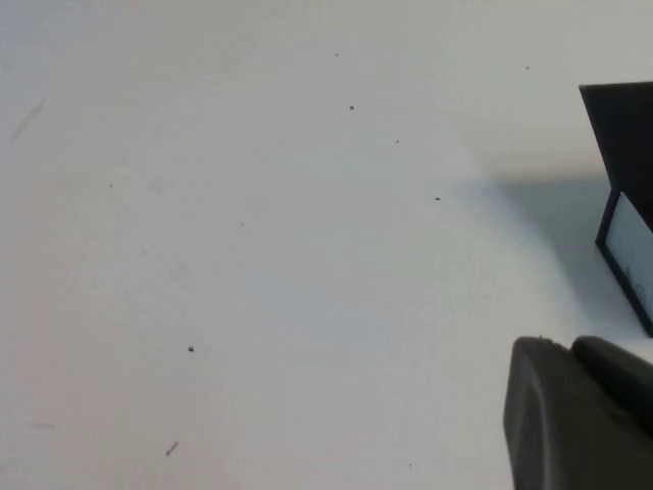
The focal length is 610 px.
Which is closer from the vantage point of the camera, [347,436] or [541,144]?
[347,436]

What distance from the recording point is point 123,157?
406 mm

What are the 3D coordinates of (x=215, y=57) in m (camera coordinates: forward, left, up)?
(0.499, 0.086, 0.158)

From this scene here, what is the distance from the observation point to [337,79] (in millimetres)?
463

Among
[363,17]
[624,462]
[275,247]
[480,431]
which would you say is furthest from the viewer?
[363,17]

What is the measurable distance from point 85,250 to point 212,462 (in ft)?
0.517

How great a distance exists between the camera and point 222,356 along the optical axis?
0.291m

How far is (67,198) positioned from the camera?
14.95 inches

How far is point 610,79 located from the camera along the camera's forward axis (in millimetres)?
432

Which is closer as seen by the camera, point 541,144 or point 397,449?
point 397,449

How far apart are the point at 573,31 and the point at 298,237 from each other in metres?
0.302

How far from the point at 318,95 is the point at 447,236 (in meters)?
0.171

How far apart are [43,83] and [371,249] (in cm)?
31.9

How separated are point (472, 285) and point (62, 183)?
259 mm

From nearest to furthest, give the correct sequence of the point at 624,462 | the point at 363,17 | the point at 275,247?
the point at 624,462 < the point at 275,247 < the point at 363,17

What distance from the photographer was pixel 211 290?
322 millimetres

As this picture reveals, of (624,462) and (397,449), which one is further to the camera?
(397,449)

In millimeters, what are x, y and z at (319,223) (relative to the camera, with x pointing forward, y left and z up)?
(351, 2, 17)

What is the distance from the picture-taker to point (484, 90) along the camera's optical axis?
436mm

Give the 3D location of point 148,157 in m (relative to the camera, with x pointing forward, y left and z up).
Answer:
(0.404, 0.114, 0.063)

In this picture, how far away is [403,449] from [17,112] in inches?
14.90

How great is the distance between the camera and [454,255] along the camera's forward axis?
32.3 centimetres

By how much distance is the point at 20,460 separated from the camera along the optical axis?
0.261m
